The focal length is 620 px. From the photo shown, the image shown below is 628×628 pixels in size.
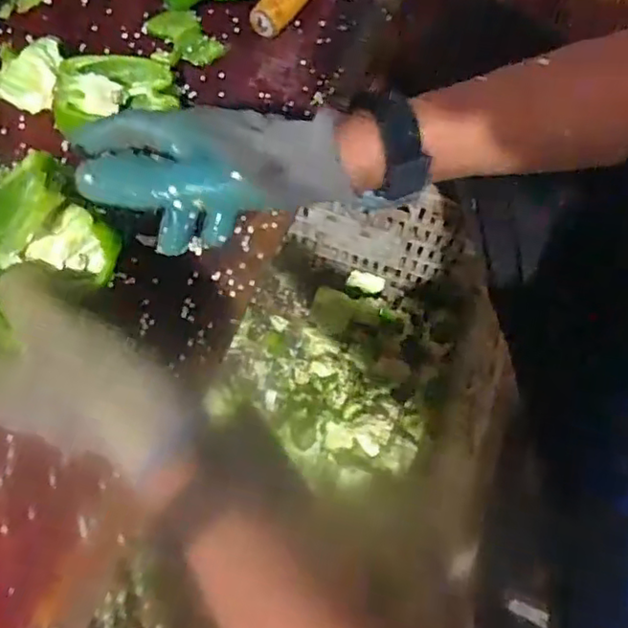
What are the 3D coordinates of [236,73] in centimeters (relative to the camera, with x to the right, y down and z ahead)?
(-6.7, -20.9, 52.0)

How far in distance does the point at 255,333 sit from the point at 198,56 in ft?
1.211

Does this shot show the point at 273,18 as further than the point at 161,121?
Yes

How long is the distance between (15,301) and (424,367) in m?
0.538

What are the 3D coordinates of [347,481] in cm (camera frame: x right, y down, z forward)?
(3.3, 16.9, 66.5)

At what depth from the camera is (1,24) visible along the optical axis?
51.8cm

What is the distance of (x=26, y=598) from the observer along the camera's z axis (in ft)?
1.286

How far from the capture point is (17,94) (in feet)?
1.552

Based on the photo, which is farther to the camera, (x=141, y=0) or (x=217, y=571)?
(x=141, y=0)

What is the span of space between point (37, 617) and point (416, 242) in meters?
0.483

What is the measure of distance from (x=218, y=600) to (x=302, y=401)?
46.4 centimetres

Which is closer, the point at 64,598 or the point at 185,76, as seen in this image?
the point at 64,598

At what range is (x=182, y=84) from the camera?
0.512m

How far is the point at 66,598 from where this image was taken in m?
0.396

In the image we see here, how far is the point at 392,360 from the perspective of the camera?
0.766m

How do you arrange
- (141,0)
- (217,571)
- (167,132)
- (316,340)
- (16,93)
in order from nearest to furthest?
(217,571), (167,132), (16,93), (141,0), (316,340)

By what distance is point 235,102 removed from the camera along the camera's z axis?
20.37 inches

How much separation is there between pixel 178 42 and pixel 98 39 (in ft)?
0.250

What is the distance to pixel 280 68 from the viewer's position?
527 millimetres

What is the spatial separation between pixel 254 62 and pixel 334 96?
3.02 inches

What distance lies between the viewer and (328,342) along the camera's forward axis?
2.558 ft

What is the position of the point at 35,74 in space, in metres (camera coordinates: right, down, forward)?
(-0.218, -0.188, 0.465)

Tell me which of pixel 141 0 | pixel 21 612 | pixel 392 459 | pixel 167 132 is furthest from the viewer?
pixel 392 459
